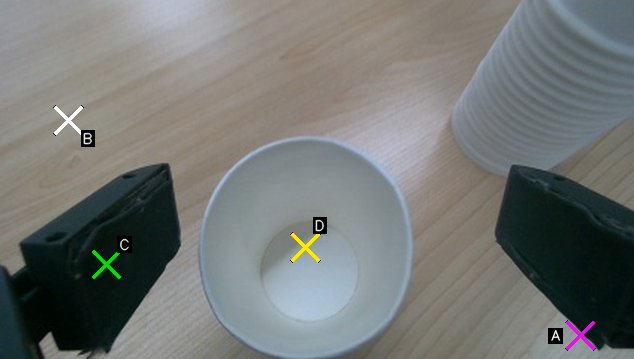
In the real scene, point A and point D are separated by 150 millimetres, point to point.
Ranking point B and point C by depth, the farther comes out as point B.
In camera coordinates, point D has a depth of 186 millimetres.
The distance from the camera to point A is 167 millimetres.
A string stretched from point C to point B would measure 212 millimetres.
